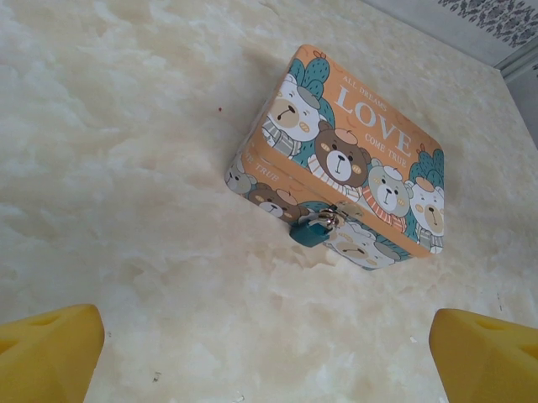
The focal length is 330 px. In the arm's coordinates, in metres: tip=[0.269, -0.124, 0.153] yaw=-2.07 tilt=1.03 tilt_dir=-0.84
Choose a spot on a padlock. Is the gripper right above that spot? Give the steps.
Padlock: at (309, 233)
Going straight down, the gripper lands at: (153, 351)
Error right in the image ≈ 0.105 m
Error up in the image ≈ 0.093 m
Image right, in the arm's axes = (cos(yaw), sin(yaw)) = (cos(-2.07), sin(-2.07)) = (-0.479, -0.878)
Image up, in the arm's axes = (-sin(yaw), cos(yaw)) = (0.878, -0.479)
Move = error right × image right + error up × image up = 0.105 × (-0.479, -0.878) + 0.093 × (0.878, -0.479) = (0.031, -0.137) m
Target = tip + move = (0.269, -0.124) + (0.031, -0.137) = (0.300, -0.261) m
Distance to move = √(0.031² + (-0.137)²) = 0.140 m
Lined up (within 0.02 m)? 0.140 ≥ 0.02, so no
